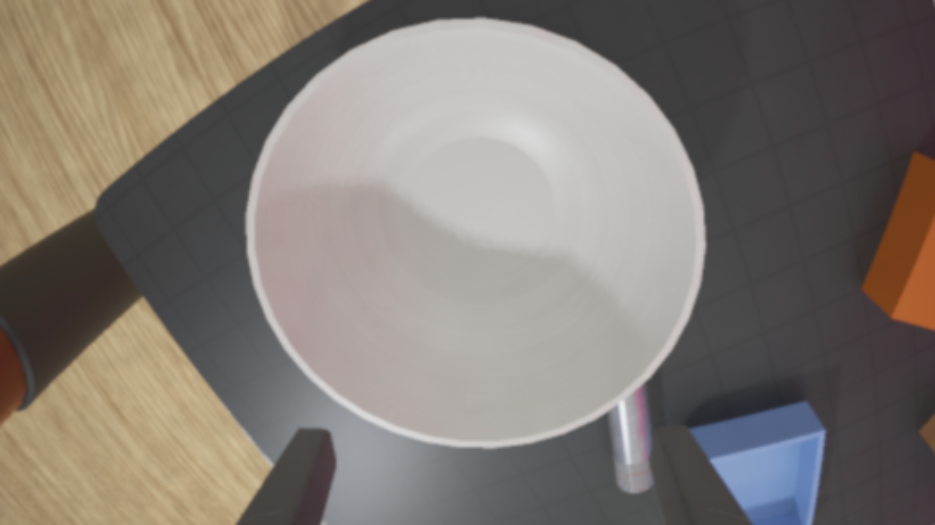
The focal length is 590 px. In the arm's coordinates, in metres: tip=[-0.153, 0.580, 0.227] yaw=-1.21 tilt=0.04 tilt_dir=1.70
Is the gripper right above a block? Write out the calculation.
Block: pixel (934, 244)
Spot straight below the gripper: (505, 201)
Error right in the image ≈ 0.197 m
Error up in the image ≈ 0.000 m
Image right, in the arm's axes = (cos(yaw), sin(yaw)) = (cos(-1.21), sin(-1.21)) = (0.353, -0.936)
Image up, in the arm's axes = (-sin(yaw), cos(yaw)) = (0.936, 0.353)
Move = error right × image right + error up × image up = 0.197 × (0.353, -0.936) + 0.000 × (0.936, 0.353) = (0.070, -0.184) m
Target = tip + move = (-0.153, 0.580) + (0.070, -0.184) = (-0.083, 0.396) m
Length of the move = √(0.070² + (-0.184)²) = 0.197 m
Lined up (within 0.02 m)? 0.197 ≥ 0.02, so no
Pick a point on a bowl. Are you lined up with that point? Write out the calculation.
Bowl: pixel (476, 234)
Spot straight below the gripper: (505, 201)
Error right in the image ≈ -0.013 m
Error up in the image ≈ -0.014 m
Image right, in the arm's axes = (cos(yaw), sin(yaw)) = (cos(-1.21), sin(-1.21)) = (0.353, -0.936)
Image up, in the arm's axes = (-sin(yaw), cos(yaw)) = (0.936, 0.353)
Move = error right × image right + error up × image up = -0.013 × (0.353, -0.936) + (-0.014) × (0.936, 0.353) = (-0.018, 0.007) m
Target = tip + move = (-0.153, 0.580) + (-0.018, 0.007) = (-0.171, 0.587) m
Length of the move = √((-0.018)² + 0.007²) = 0.019 m
Lined up (within 0.02 m)? 0.019 < 0.02, so yes
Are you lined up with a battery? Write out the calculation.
Battery: pixel (631, 440)
Spot straight below the gripper: (505, 201)
Error right in the image ≈ 0.063 m
Error up in the image ≈ -0.114 m
Image right, in the arm's axes = (cos(yaw), sin(yaw)) = (cos(-1.21), sin(-1.21)) = (0.353, -0.936)
Image up, in the arm's axes = (-sin(yaw), cos(yaw)) = (0.936, 0.353)
Move = error right × image right + error up × image up = 0.063 × (0.353, -0.936) + (-0.114) × (0.936, 0.353) = (-0.084, -0.099) m
Target = tip + move = (-0.153, 0.580) + (-0.084, -0.099) = (-0.237, 0.481) m
Length of the move = √((-0.084)² + (-0.099)²) = 0.130 m
Lined up (within 0.02 m)? 0.130 ≥ 0.02, so no
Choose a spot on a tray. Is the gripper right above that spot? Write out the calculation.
Tray: pixel (773, 474)
Spot straight below the gripper: (505, 201)
Error right in the image ≈ 0.161 m
Error up in the image ≈ -0.160 m
Image right, in the arm's axes = (cos(yaw), sin(yaw)) = (cos(-1.21), sin(-1.21)) = (0.353, -0.936)
Image up, in the arm's axes = (-sin(yaw), cos(yaw)) = (0.936, 0.353)
Move = error right × image right + error up × image up = 0.161 × (0.353, -0.936) + (-0.160) × (0.936, 0.353) = (-0.093, -0.207) m
Target = tip + move = (-0.153, 0.580) + (-0.093, -0.207) = (-0.246, 0.373) m
Length of the move = √((-0.093)² + (-0.207)²) = 0.227 m
Lined up (within 0.02 m)? 0.227 ≥ 0.02, so no
